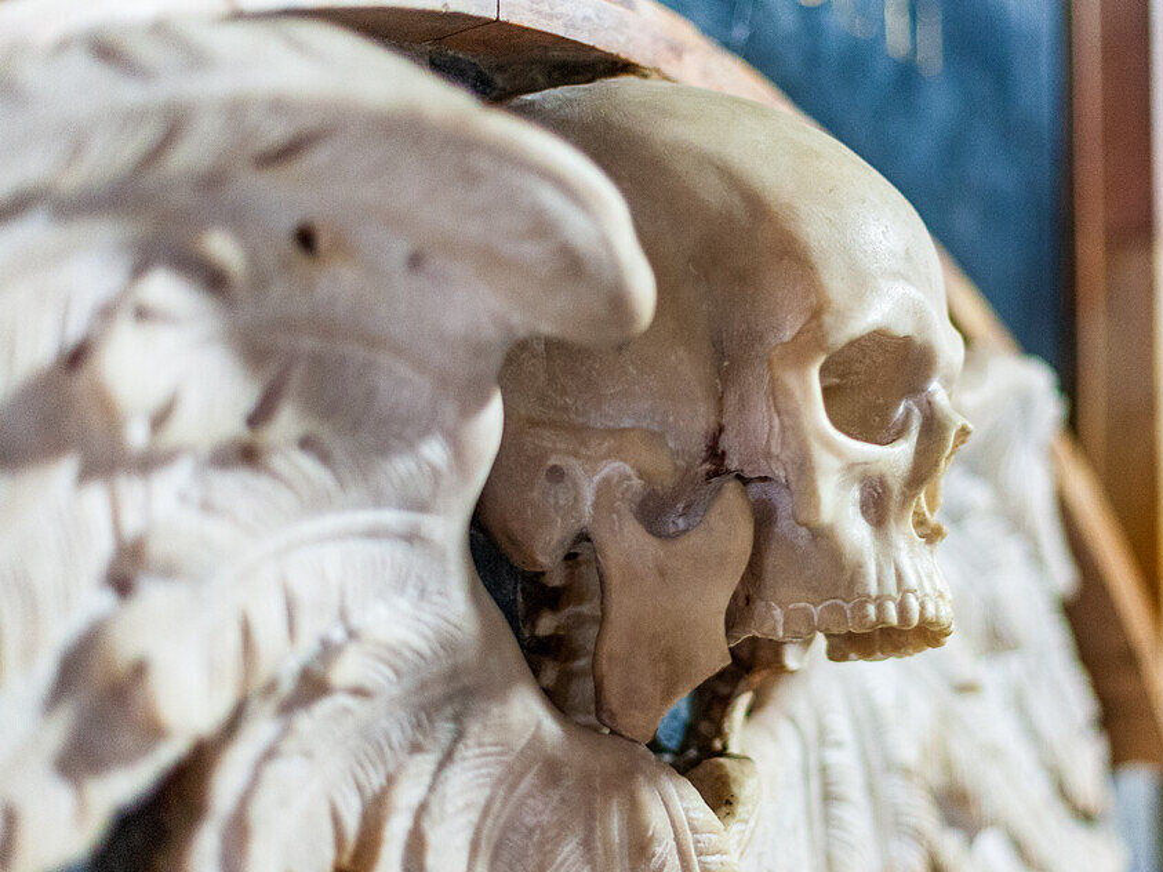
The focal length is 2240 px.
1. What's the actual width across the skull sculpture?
around 5.3 in
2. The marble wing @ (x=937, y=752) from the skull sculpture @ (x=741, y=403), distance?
around 10.1 in
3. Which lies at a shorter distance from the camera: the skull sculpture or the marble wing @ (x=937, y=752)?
the skull sculpture
